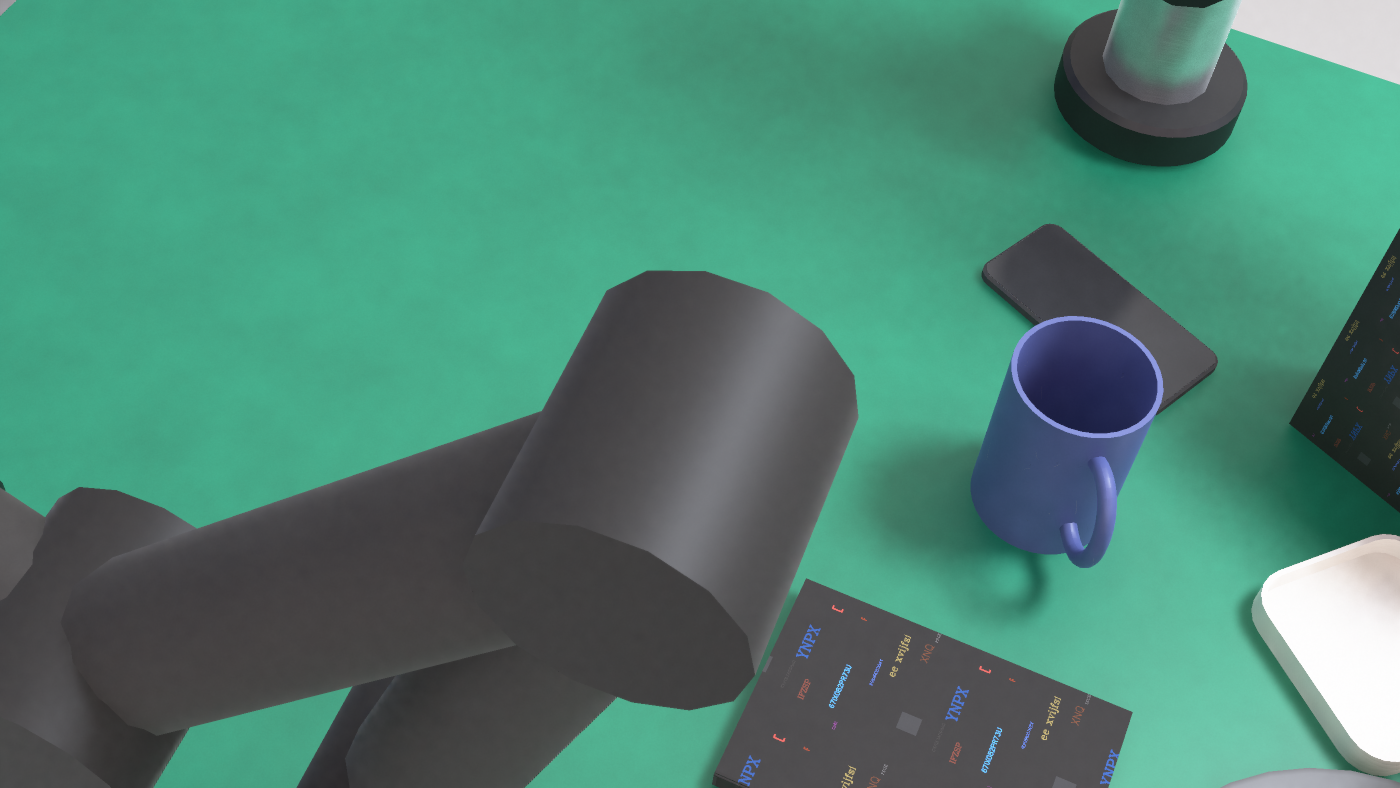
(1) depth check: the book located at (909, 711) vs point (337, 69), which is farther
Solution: point (337, 69)
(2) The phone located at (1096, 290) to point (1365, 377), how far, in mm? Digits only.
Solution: 176
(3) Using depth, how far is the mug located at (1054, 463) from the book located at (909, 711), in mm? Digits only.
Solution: 150
